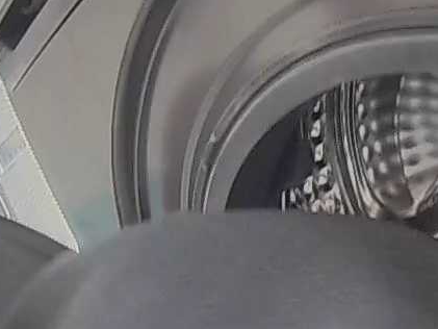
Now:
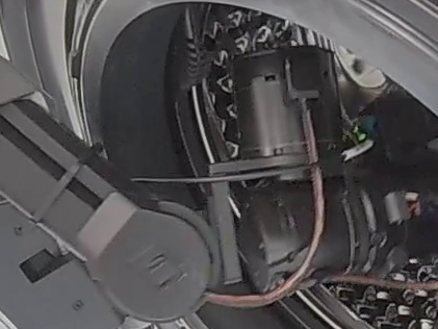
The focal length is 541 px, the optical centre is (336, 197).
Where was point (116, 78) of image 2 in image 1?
[251, 166]
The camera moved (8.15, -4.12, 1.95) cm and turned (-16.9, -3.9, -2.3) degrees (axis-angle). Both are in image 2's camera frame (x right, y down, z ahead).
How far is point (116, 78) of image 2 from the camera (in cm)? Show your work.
In image 1: (251, 166)
Lens distortion: too large to triangulate
Depth by eye ~ 24.3 cm
